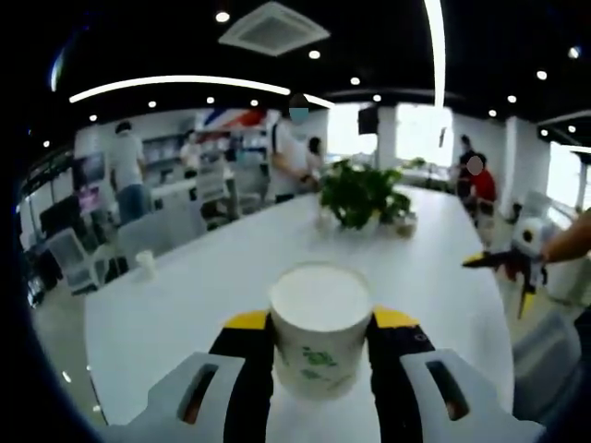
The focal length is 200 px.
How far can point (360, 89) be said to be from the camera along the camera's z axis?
3908mm

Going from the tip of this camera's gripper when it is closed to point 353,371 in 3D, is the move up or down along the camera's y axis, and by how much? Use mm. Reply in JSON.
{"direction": "down", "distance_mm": 36}

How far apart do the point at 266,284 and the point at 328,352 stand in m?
0.488

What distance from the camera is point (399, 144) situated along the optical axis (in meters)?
4.815

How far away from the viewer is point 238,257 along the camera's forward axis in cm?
65.9

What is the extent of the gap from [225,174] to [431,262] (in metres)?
2.807

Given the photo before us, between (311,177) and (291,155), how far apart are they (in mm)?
230

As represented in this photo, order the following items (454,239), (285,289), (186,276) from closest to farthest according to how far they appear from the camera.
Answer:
1. (285,289)
2. (186,276)
3. (454,239)

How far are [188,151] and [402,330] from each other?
3.993 metres

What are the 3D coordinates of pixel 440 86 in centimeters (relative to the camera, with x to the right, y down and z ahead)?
(227.2, -253.6, 229.7)

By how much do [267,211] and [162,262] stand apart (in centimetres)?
65.4

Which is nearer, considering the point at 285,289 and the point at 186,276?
the point at 285,289

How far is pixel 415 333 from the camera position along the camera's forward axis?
0.231 ft

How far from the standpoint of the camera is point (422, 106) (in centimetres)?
401.9

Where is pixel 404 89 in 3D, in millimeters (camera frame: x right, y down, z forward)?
(2093, -3185, 3395)

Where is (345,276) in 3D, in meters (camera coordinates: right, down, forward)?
(0.016, 0.026, 0.099)

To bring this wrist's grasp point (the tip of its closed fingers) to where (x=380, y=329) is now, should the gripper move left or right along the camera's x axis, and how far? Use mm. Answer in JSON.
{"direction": "right", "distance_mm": 33}

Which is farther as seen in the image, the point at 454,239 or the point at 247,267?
the point at 454,239

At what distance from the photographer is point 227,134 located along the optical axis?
446.2 cm

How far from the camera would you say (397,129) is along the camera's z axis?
4.688 m

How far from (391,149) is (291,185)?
4663mm

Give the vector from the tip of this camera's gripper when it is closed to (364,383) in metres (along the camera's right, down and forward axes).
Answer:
(0.090, 0.228, 0.135)

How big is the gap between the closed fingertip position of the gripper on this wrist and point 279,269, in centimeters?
49.5

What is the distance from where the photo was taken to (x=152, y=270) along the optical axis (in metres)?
0.506

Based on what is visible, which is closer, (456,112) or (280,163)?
(280,163)

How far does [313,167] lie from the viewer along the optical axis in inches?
57.51

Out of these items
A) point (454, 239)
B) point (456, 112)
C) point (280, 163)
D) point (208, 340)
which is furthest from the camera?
point (456, 112)
